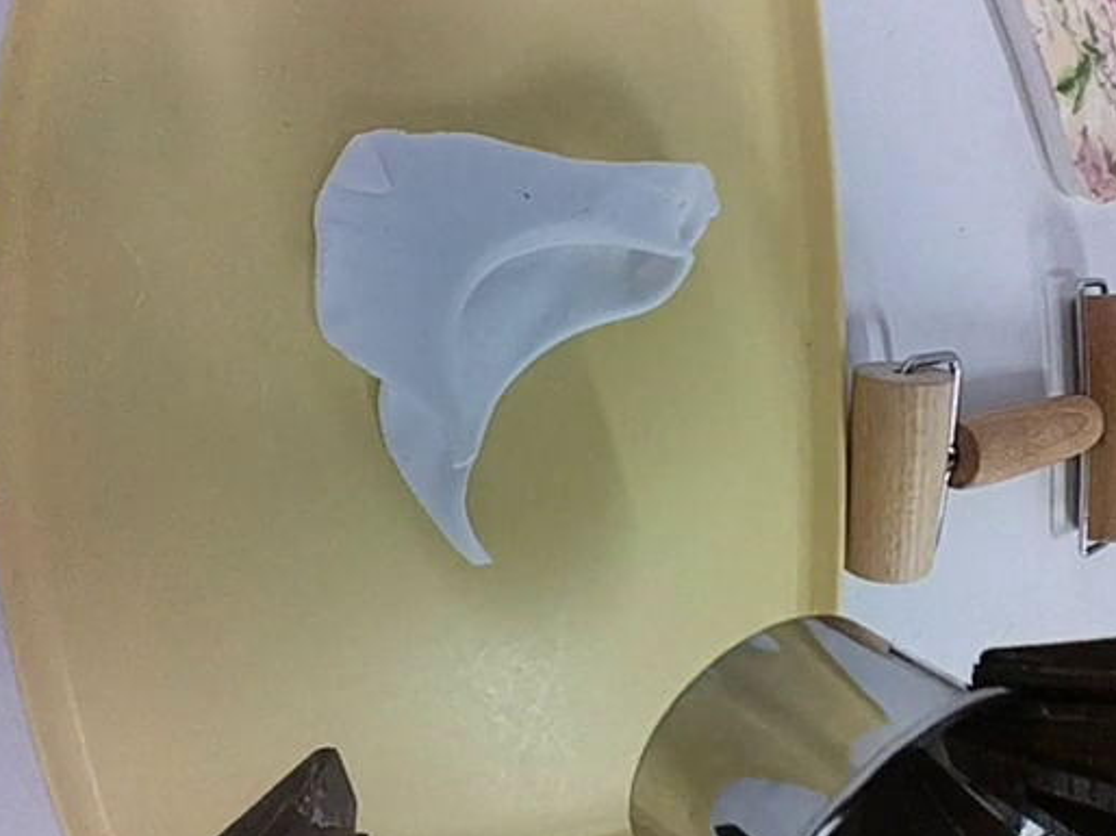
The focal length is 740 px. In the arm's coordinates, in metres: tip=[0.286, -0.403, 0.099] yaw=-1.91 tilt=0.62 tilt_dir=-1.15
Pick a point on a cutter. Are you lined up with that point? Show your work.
Cutter: at (793, 767)
Spot straight below the gripper: (453, 617)
Error right in the image ≈ 0.013 m
Error up in the image ≈ 0.009 m, ignoring height (the point only appears below the landing spot because of the viewpoint)
Image right, in the arm's axes = (cos(yaw), sin(yaw)) = (cos(-1.91), sin(-1.91)) = (-0.333, -0.943)
Image up, in the arm's axes = (-sin(yaw), cos(yaw)) = (0.943, -0.333)
Move = error right · image right + error up · image up = 0.013 · (-0.333, -0.943) + 0.009 · (0.943, -0.333) = (0.004, -0.015) m
Goal = tip + move = (0.286, -0.403) + (0.004, -0.015) = (0.290, -0.418) m
Distance to move = √(0.004² + (-0.015)²) = 0.016 m
Lined up (within 0.02 m)? 0.016 < 0.02, so yes
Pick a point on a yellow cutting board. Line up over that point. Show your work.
Yellow cutting board: at (163, 561)
Spot straight below the gripper: (453, 617)
Error right in the image ≈ -0.071 m
Error up in the image ≈ 0.016 m
Image right, in the arm's axes = (cos(yaw), sin(yaw)) = (cos(-1.91), sin(-1.91)) = (-0.333, -0.943)
Image up, in the arm's axes = (-sin(yaw), cos(yaw)) = (0.943, -0.333)
Move = error right · image right + error up · image up = -0.071 · (-0.333, -0.943) + 0.016 · (0.943, -0.333) = (0.039, 0.062) m
Goal = tip + move = (0.286, -0.403) + (0.039, 0.062) = (0.325, -0.341) m
Distance to move = √(0.039² + 0.062²) = 0.073 m
Lined up to begin with (within 0.02 m)? 0.073 ≥ 0.02, so no
